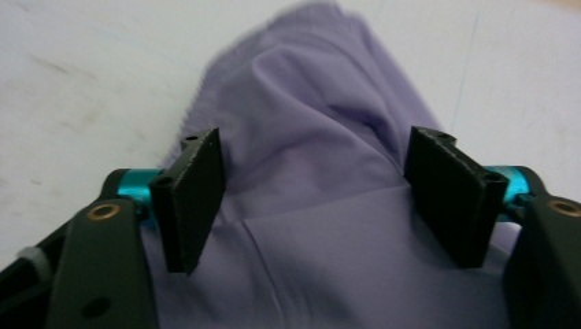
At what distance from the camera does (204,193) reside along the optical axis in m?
0.095

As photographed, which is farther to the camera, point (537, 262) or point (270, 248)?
point (270, 248)

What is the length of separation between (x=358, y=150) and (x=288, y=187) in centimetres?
4.0

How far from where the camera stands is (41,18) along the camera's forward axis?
199 mm

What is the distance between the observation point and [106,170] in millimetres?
149

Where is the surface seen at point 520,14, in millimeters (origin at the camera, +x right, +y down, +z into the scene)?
(180, -117, 232)

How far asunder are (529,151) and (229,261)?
0.177 m

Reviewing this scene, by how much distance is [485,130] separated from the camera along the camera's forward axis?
0.575 feet

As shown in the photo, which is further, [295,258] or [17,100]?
[17,100]

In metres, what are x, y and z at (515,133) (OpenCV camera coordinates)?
(0.134, -0.018, 0.176)

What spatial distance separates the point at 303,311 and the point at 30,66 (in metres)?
0.209

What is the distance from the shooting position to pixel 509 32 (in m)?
0.220

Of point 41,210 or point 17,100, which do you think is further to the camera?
point 17,100

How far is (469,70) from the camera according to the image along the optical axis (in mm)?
199

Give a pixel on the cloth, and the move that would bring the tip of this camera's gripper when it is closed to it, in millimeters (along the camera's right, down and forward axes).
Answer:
(308,88), offset (1, -48, 51)

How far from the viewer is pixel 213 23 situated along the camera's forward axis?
0.205 metres

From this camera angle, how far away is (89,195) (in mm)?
142

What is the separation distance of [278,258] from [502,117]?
0.165m
